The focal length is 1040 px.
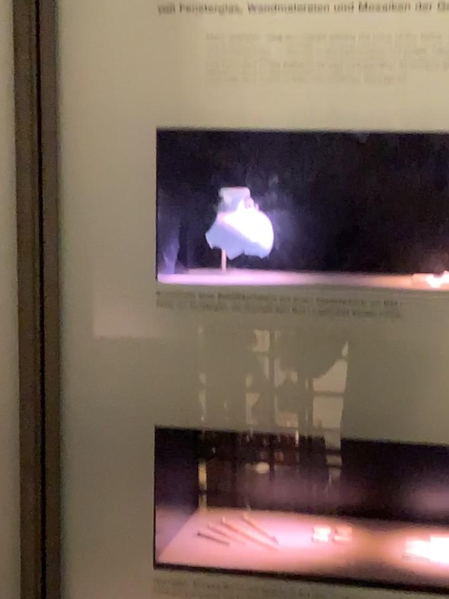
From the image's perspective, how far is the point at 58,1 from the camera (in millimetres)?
1033

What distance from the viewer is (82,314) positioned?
1068mm

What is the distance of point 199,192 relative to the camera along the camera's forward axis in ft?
3.95

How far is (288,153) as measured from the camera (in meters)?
1.01

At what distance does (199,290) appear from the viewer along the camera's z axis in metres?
1.03

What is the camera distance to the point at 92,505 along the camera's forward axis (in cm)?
109

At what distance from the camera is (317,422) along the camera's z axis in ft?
3.38

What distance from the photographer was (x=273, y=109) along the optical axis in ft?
3.29

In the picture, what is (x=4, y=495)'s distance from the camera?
112cm
